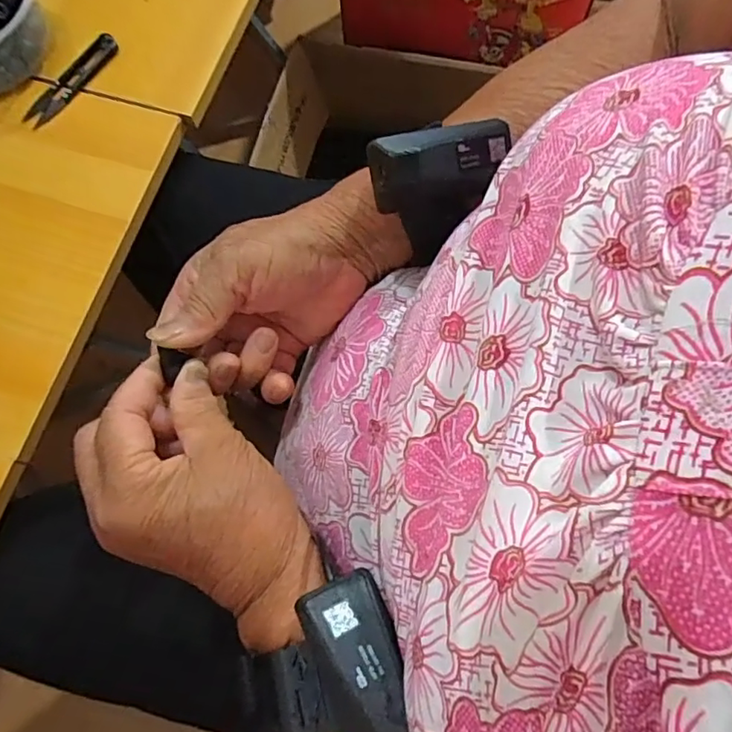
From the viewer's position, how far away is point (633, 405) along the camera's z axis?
0.472 ft

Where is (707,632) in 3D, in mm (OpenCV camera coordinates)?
(73, 57, 116)

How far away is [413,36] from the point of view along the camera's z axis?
821mm

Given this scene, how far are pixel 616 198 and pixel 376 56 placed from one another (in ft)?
2.50

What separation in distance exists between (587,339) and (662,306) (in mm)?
26

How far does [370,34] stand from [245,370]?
0.78 m

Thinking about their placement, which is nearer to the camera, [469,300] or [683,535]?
[683,535]

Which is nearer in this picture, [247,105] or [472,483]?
[472,483]

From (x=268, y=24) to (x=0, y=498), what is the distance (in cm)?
109.7

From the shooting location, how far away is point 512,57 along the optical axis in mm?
825

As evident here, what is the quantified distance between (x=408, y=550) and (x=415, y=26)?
83.3cm

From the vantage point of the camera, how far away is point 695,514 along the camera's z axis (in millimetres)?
123

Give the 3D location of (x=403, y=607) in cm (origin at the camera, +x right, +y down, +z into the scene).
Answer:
(1.4, 8.9, 19.9)

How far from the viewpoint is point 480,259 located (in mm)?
213

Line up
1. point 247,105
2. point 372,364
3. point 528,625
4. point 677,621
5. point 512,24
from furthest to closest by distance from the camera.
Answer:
point 247,105
point 512,24
point 372,364
point 528,625
point 677,621

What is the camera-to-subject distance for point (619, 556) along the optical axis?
0.433ft

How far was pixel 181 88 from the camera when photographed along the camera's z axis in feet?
1.50

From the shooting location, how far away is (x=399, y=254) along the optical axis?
0.980ft

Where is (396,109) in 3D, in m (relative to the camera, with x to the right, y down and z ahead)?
(0.050, -0.411, 0.872)

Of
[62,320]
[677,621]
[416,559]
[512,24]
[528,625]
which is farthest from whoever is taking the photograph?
[512,24]

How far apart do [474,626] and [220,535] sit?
124 mm

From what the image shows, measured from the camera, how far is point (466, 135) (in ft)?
0.82

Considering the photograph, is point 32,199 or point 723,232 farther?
point 32,199
